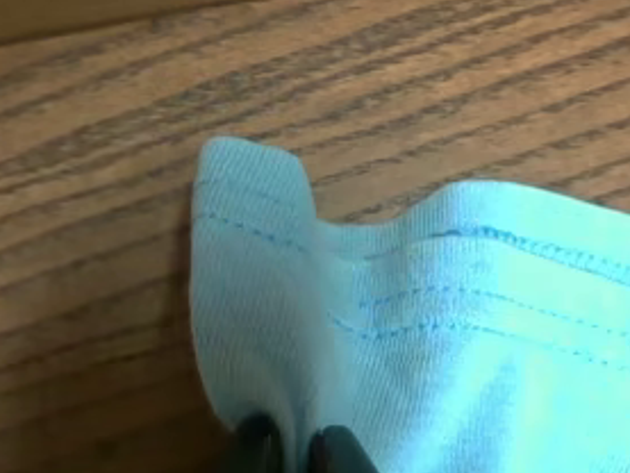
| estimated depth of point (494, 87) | 148 mm. |
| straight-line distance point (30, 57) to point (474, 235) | 93 mm. |
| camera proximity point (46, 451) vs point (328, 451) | Point (328, 451). |
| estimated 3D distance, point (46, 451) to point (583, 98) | 121 mm. |
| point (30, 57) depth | 144 mm. |
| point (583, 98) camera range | 149 mm. |
